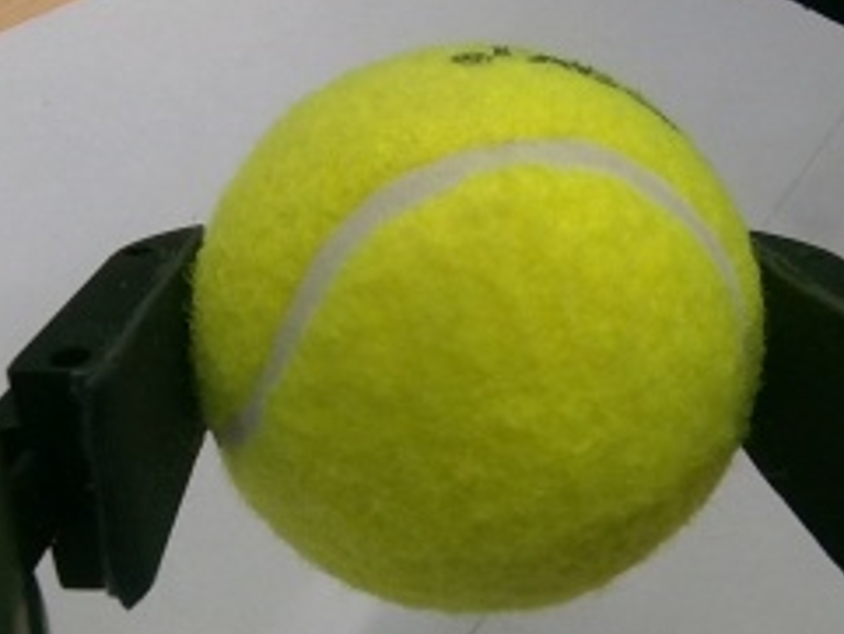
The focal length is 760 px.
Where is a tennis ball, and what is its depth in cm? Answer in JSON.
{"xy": [481, 299], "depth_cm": 5.9}
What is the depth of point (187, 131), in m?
0.304
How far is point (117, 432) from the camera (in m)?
0.075
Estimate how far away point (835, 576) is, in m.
0.235
